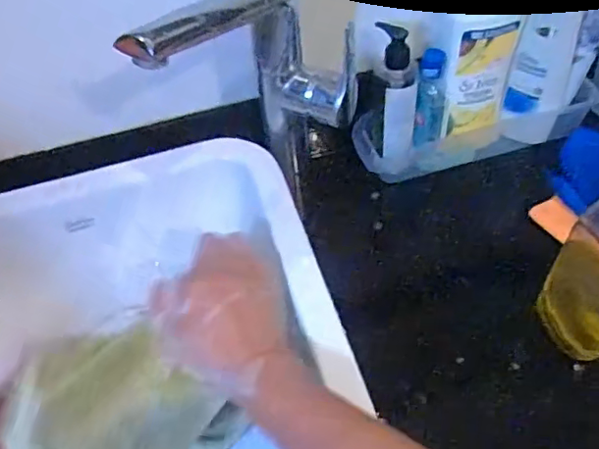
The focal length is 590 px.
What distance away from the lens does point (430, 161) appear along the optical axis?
726mm

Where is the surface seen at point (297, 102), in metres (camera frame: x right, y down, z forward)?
(-0.002, -0.111, 0.535)

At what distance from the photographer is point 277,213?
1.732 ft

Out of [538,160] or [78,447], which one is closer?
[78,447]

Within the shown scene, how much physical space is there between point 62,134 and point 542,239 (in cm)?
55.3

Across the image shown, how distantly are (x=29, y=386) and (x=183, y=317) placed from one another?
11.8cm

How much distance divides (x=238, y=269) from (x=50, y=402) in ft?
0.524

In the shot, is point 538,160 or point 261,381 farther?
point 538,160

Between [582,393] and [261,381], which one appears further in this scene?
[582,393]

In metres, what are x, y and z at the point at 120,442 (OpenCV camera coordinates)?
(-0.119, 0.145, 0.392)

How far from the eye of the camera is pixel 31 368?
1.156ft

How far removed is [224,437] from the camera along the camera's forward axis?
50.4 centimetres

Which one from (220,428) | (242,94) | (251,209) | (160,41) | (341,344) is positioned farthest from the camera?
(242,94)

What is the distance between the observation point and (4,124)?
63.7cm

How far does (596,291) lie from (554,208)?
0.188 m

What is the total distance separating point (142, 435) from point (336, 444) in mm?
142

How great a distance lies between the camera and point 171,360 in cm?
42.7

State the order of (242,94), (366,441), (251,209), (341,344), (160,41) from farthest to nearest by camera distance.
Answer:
(242,94) → (251,209) → (341,344) → (160,41) → (366,441)

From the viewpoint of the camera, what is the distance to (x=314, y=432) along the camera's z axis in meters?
0.361

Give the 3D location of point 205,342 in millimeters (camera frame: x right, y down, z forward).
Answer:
(-68, 86, 432)

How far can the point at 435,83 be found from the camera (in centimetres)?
65.7

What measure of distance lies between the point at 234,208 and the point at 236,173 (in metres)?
0.035

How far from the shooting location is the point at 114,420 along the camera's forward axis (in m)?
0.385
